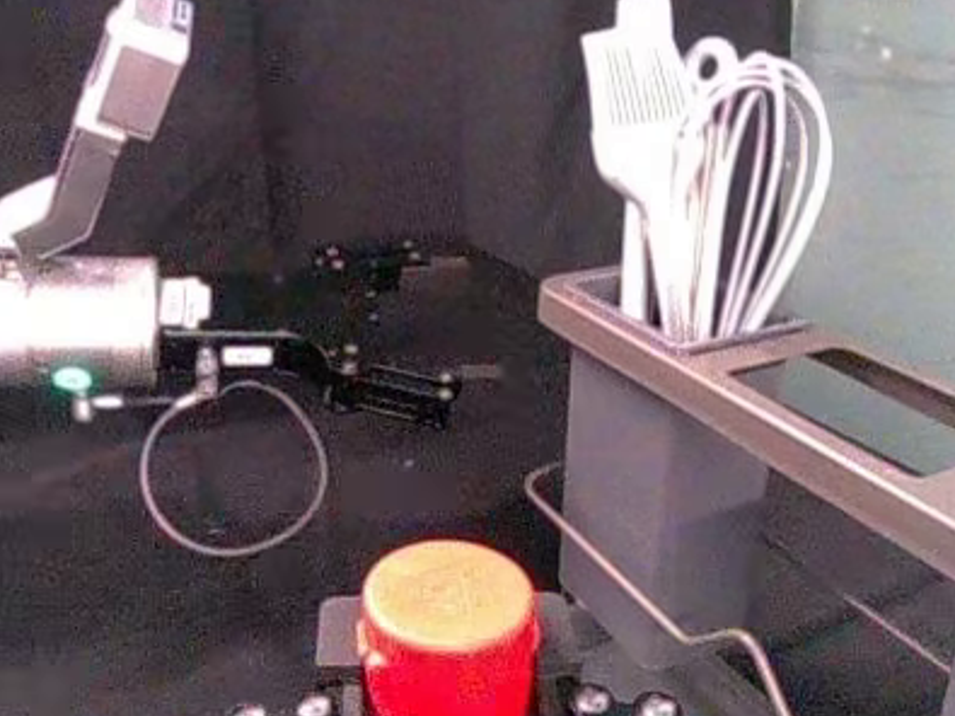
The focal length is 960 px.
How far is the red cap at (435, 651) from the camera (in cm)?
13.1
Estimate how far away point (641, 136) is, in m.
0.292
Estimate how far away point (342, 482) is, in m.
0.503
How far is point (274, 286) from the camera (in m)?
0.436
